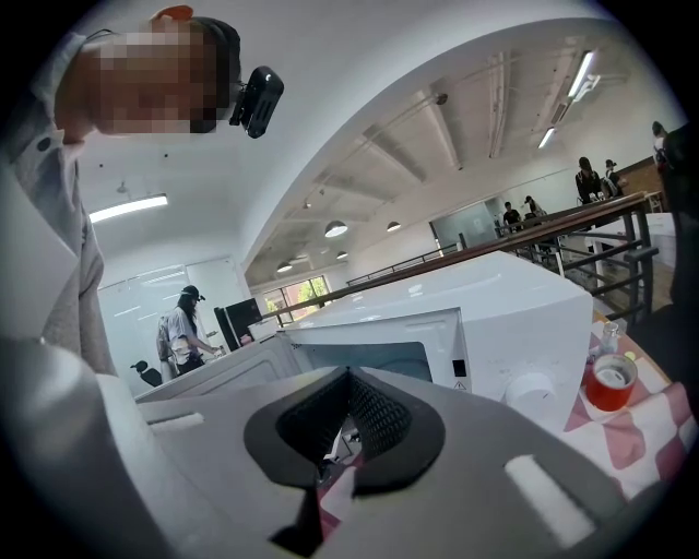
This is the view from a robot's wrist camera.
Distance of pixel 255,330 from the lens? 132 cm.
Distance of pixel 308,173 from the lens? 140 cm.
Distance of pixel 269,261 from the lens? 534 cm.
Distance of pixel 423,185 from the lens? 528 cm.
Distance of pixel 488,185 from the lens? 401 cm.
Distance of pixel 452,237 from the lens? 547 cm.
